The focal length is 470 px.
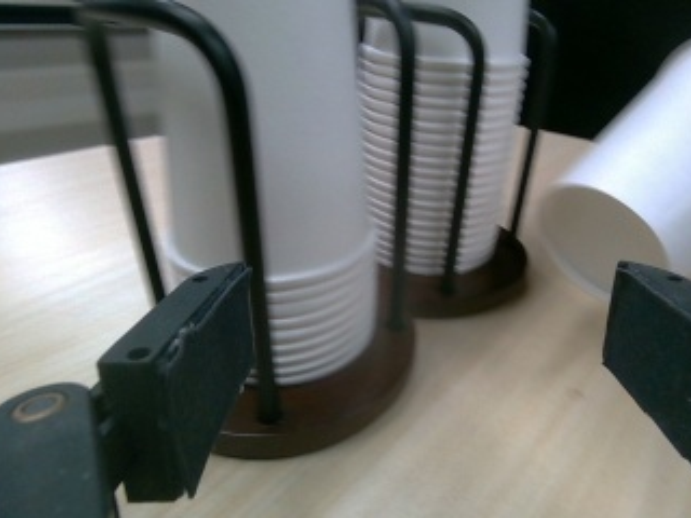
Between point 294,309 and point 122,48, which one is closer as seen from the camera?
point 294,309

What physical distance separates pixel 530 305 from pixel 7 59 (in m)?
1.548

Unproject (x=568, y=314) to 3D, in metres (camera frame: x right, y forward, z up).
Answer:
(0.110, 0.223, -0.027)

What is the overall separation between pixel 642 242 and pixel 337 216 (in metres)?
0.099

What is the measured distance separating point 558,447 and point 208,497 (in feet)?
0.377

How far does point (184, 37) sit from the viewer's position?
99 mm

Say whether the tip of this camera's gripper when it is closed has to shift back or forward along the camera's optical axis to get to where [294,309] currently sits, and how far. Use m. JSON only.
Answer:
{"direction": "forward", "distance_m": 0.040}

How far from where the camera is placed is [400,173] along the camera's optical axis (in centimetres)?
16.2

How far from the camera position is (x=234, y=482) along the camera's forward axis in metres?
0.147

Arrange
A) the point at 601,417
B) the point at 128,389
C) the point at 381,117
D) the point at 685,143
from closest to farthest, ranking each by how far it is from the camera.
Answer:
1. the point at 128,389
2. the point at 685,143
3. the point at 601,417
4. the point at 381,117

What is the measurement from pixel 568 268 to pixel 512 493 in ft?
0.285

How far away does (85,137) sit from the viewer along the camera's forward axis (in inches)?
58.72

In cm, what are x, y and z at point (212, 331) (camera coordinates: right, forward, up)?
(-2.2, 8.1, -1.2)

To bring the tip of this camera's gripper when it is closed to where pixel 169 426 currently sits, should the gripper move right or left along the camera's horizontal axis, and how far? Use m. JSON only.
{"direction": "left", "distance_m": 0.043}

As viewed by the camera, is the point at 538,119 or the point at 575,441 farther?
the point at 538,119

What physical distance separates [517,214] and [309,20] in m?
0.169

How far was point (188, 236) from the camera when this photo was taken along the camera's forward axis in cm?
15.1

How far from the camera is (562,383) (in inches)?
7.16

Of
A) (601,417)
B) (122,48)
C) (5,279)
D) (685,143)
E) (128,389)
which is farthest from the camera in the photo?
(122,48)

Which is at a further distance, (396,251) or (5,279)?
(5,279)

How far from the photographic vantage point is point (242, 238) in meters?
0.119

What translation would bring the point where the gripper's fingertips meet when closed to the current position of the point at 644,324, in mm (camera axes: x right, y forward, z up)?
(34, -33, -4)

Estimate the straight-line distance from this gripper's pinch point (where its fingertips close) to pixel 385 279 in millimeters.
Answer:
114

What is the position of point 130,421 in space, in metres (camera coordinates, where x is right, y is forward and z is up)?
(-0.029, 0.067, -0.022)

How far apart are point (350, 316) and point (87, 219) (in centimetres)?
22.9

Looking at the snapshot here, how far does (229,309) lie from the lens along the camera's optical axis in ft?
0.292

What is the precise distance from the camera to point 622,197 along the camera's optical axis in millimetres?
142
